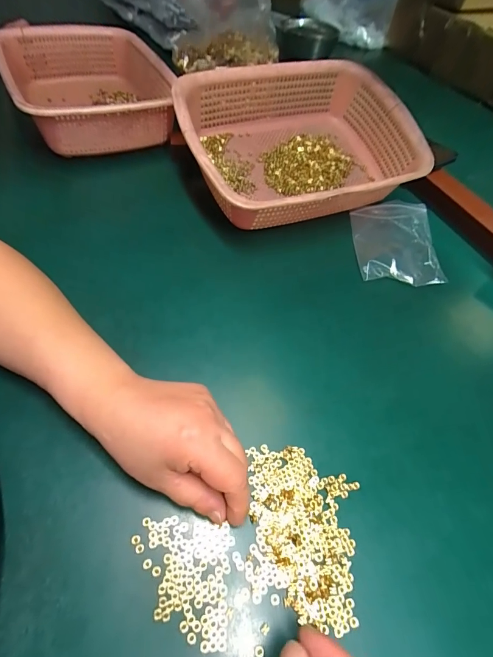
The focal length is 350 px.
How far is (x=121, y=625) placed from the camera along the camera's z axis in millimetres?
209

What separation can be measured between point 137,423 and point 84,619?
0.383ft

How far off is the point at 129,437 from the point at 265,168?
0.405m

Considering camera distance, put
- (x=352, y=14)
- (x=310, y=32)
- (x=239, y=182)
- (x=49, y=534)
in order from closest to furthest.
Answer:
(x=49, y=534), (x=239, y=182), (x=310, y=32), (x=352, y=14)

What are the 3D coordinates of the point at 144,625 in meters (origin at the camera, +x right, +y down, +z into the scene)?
(-0.061, 0.179, 0.209)

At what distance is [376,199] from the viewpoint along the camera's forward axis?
47.0 cm

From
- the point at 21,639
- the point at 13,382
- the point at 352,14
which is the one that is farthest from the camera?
the point at 352,14

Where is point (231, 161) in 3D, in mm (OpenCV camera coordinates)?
(-20, -222, 461)

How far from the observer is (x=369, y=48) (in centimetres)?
85.8

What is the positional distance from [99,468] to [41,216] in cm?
55.9

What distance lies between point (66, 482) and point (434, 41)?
1.065 meters

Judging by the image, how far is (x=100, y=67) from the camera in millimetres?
639

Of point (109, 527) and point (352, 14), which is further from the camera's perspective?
point (352, 14)

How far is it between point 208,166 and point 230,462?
299 mm

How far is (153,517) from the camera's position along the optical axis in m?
0.242

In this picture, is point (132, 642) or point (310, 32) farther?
point (310, 32)

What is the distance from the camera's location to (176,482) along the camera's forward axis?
22.9 cm

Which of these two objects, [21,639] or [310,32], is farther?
[310,32]

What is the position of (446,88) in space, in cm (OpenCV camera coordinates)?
(47.7, -57.3, 82.9)

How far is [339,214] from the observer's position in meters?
0.472

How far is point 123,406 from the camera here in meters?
0.236

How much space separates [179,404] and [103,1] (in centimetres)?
120.8

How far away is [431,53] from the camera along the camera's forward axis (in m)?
0.801
